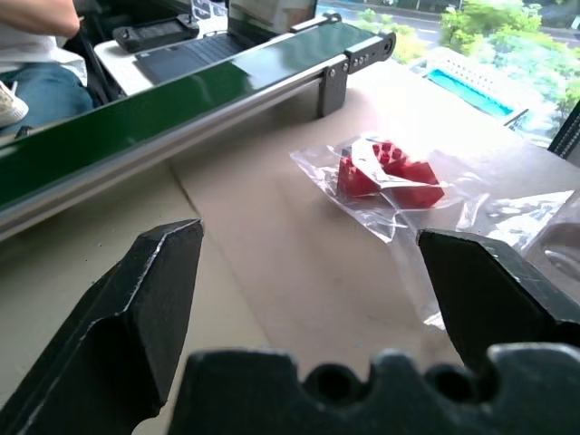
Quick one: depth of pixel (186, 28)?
0.819 m
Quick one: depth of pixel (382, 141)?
0.355 m
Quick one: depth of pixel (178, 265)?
0.081 m
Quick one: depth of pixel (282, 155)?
0.404 m
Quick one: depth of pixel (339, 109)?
0.466 m
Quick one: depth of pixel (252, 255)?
0.304 m
